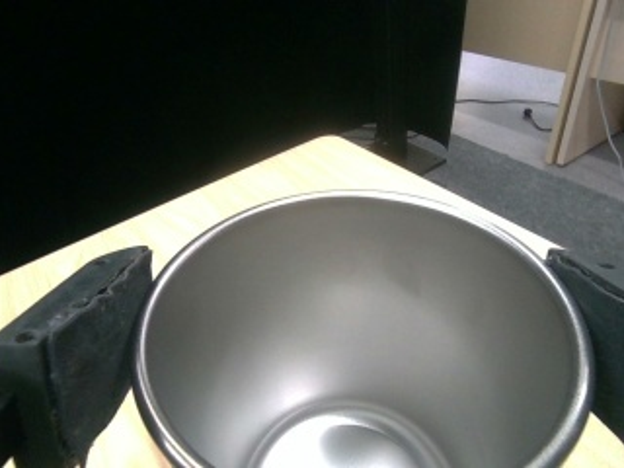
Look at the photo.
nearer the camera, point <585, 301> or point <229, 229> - point <585, 301>
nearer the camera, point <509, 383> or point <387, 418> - point <509, 383>
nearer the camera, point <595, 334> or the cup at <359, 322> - point <595, 334>
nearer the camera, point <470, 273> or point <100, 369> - point <100, 369>
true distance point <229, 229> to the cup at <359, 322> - 44 millimetres
